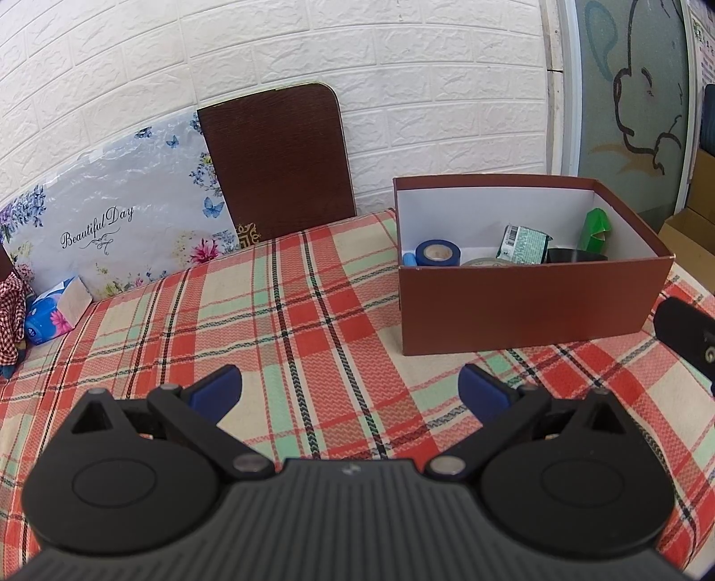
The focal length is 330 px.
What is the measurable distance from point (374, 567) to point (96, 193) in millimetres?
594

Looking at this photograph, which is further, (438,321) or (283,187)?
(283,187)

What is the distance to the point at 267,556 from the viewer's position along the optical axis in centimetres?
3.7

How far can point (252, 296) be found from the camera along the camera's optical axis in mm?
423

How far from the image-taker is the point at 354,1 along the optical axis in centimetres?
38.5

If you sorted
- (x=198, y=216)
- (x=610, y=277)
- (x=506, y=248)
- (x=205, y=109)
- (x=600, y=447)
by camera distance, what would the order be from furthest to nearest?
(x=198, y=216), (x=205, y=109), (x=506, y=248), (x=610, y=277), (x=600, y=447)

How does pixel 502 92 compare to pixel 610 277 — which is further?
pixel 502 92

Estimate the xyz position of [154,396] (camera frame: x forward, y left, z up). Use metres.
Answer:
(0.080, 0.055, -0.031)

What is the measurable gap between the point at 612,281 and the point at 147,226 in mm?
622

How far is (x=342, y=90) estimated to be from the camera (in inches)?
18.55

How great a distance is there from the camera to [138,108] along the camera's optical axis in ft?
1.277

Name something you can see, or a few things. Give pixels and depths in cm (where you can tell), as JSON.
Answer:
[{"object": "green packet", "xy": [524, 244], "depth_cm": 34.1}, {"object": "blue tissue pack", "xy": [54, 317]}, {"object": "dark red cardboard box", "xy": [527, 309], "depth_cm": 25.5}, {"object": "brown board", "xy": [277, 161], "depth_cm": 48.6}, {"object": "green carton", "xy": [595, 228], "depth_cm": 31.8}, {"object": "blue tape roll", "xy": [437, 254], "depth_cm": 39.9}]

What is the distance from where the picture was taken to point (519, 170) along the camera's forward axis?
635mm

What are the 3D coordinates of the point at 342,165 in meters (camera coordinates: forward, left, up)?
(0.517, 0.009, 0.199)

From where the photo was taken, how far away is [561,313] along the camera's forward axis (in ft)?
0.835

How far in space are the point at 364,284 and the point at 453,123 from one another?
378 mm

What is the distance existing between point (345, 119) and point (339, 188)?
4.68 inches

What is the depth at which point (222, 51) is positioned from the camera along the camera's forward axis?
1.261 feet
